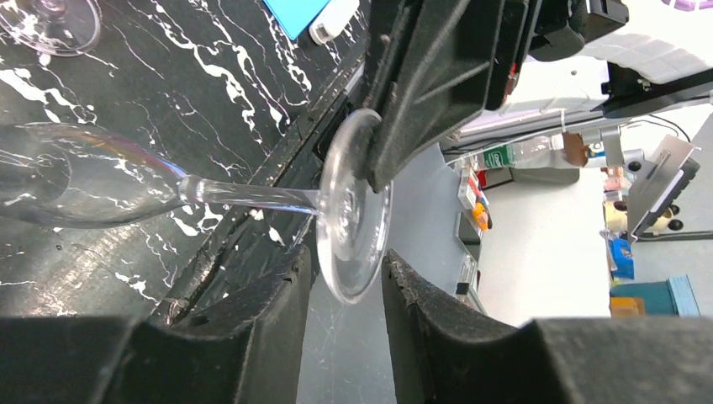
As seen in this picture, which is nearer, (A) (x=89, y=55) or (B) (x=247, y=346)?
(B) (x=247, y=346)

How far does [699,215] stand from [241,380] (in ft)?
11.18

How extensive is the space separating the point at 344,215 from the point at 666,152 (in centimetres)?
85.4

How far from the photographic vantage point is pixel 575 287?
2309 millimetres

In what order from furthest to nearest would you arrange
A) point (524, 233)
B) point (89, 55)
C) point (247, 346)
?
point (524, 233), point (89, 55), point (247, 346)

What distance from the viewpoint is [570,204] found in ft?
8.97

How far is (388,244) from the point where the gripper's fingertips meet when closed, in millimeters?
464

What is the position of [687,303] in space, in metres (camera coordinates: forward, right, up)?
(1.969, 1.851, -0.536)

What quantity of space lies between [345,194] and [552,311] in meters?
2.58

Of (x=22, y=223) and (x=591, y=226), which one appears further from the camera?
(x=591, y=226)

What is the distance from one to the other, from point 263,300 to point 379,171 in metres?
0.07

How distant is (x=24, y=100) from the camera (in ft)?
0.83

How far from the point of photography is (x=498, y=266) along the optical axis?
104.88 inches

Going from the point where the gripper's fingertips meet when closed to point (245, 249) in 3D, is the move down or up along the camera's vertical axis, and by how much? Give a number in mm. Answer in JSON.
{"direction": "down", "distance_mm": 30}

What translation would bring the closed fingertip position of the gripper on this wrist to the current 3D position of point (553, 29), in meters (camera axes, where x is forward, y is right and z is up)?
(0.080, 0.133, 0.130)

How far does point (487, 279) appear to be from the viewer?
263.7 cm

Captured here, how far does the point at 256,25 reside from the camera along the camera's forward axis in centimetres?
43.1

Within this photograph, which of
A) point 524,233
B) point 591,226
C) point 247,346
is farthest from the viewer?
point 524,233

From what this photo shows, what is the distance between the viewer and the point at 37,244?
0.824 ft

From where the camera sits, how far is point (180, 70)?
35.0 cm

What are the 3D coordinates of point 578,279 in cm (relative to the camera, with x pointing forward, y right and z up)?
(233.0, 148.2, -47.5)

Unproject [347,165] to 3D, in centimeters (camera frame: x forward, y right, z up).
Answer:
(13.0, -0.1, 1.4)

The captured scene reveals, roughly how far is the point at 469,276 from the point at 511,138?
1.076 ft

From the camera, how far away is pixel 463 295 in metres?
0.80

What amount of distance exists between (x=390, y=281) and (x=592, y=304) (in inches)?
102.94

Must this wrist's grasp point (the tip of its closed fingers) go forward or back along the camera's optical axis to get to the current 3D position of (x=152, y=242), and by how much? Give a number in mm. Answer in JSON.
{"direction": "forward", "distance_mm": 163}
